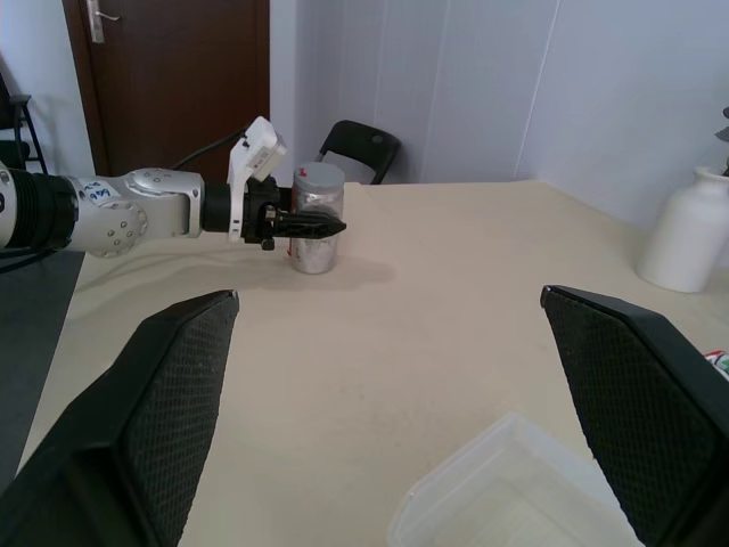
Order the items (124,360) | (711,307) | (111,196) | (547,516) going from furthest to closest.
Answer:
(711,307), (111,196), (547,516), (124,360)

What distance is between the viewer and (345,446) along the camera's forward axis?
288 mm

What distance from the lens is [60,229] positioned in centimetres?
32.2

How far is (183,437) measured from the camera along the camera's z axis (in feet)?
0.232

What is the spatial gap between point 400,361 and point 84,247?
0.867 ft

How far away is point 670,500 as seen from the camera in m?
0.063

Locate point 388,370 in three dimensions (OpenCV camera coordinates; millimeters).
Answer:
(25, 77, 353)

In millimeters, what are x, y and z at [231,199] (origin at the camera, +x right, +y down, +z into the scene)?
(-109, -63, 386)

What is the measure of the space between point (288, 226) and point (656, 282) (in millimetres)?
449

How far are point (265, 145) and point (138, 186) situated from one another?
0.354 ft

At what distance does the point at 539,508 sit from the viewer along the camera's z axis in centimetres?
25.5

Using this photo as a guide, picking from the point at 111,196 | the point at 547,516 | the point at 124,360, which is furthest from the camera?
the point at 111,196

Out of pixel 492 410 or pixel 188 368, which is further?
pixel 492 410

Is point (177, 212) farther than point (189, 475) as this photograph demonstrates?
Yes

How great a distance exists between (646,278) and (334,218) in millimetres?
402

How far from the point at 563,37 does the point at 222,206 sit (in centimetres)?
70.4

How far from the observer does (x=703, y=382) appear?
61 mm

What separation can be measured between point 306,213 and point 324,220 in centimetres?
1.7

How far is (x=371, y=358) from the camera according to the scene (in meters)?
0.364

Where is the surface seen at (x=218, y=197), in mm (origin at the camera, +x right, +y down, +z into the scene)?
(-121, -65, 388)

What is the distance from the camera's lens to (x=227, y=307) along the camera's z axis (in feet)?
0.314

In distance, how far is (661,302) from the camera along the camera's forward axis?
49.7cm

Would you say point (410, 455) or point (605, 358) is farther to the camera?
point (410, 455)
